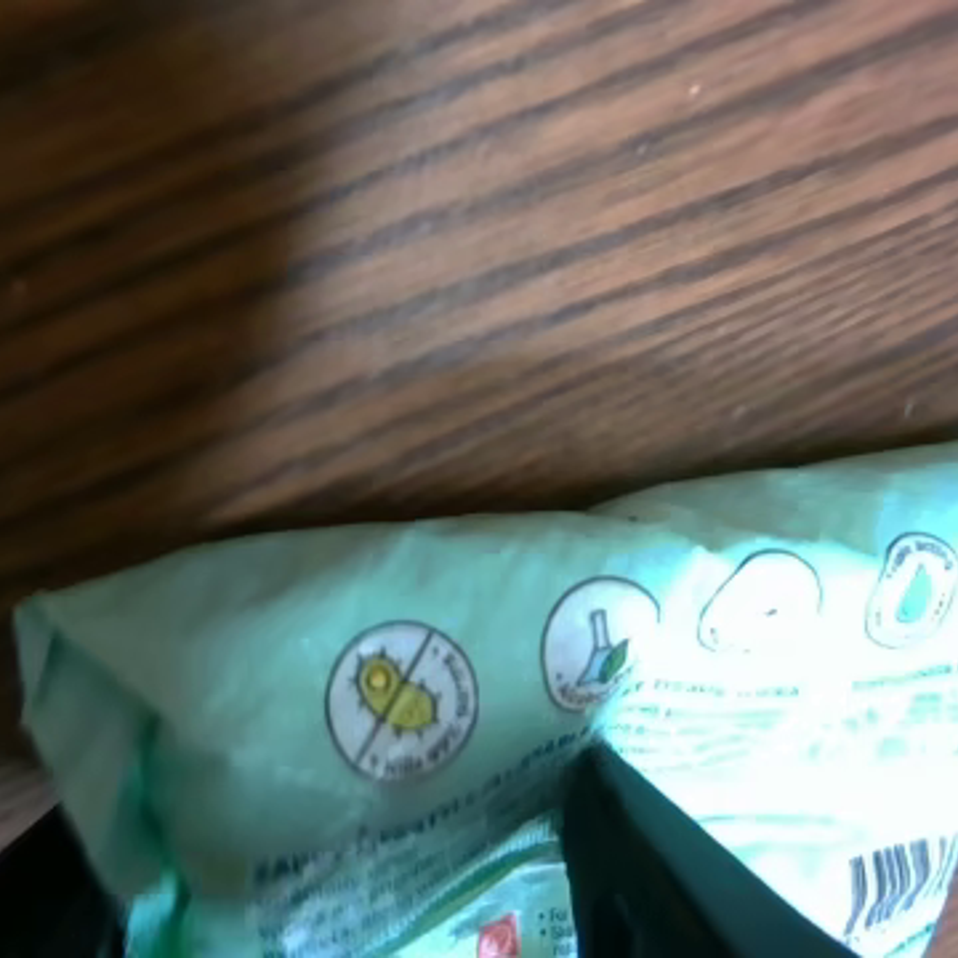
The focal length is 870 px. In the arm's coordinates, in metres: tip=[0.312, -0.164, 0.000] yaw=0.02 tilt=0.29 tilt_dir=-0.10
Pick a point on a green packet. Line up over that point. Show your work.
Green packet: pixel (323, 695)
Spot straight below the gripper: (366, 787)
Offset right in the image ≈ -0.007 m
Offset up in the image ≈ 0.022 m
Image right, in the arm's axes = (cos(yaw), sin(yaw)) = (cos(0.02), sin(0.02)) = (1.000, 0.020)
Image up, in the arm's axes = (-sin(yaw), cos(yaw)) = (-0.020, 1.000)
Move = offset right × image right + offset up × image up = -0.007 × (1.000, 0.020) + 0.022 × (-0.020, 1.000) = (-0.007, 0.022) m
Goal = tip + move = (0.312, -0.164) + (-0.007, 0.022) = (0.305, -0.142) m
Length of the move = √((-0.007)² + 0.022²) = 0.023 m
Already lined up (within 0.02 m)? 0.023 ≥ 0.02, so no
